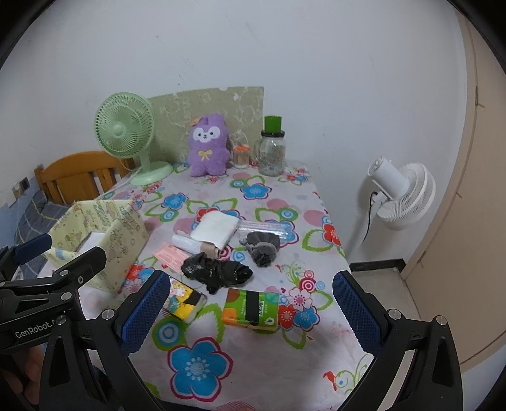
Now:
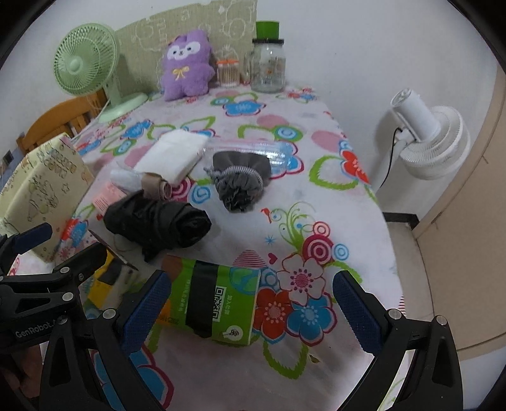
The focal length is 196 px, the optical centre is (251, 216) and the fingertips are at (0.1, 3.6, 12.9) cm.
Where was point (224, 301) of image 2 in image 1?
[263, 307]
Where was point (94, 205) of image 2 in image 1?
[156, 257]
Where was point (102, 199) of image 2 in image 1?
[166, 254]
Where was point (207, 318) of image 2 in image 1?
[255, 316]
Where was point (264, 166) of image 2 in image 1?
[277, 241]
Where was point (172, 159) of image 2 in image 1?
[218, 233]
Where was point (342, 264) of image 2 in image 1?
[321, 291]
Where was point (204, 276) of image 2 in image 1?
[252, 297]
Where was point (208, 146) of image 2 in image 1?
[240, 226]
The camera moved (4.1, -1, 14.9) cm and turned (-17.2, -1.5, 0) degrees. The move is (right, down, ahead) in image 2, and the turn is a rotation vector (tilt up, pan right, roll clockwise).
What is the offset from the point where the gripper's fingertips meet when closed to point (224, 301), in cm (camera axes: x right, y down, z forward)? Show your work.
In image 1: (263, 307)
Lens distortion: too large to triangulate
Depth ≈ 11.6 cm
Right of the camera ≈ -1.8 cm
Down from the camera ≈ 5.4 cm
Offset = (right, down, depth) - fingertips = (-1.8, 5.4, 11.6) - (0.1, 3.6, 12.9) = (-1.9, 1.8, -1.3) cm
Is that point where the fingertips would close? maybe
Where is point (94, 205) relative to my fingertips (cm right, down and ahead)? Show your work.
In image 1: (156, 257)
Lens distortion: too large to triangulate
Depth ≈ 20.2 cm
Right of the camera ≈ -21.4 cm
Down from the camera ≈ -1.5 cm
Offset = (right, down, depth) - fingertips = (-21.4, -1.5, 20.2) - (0.1, 3.6, 12.9) = (-21.5, -5.1, 7.3) cm
Is that point where the fingertips would close? no
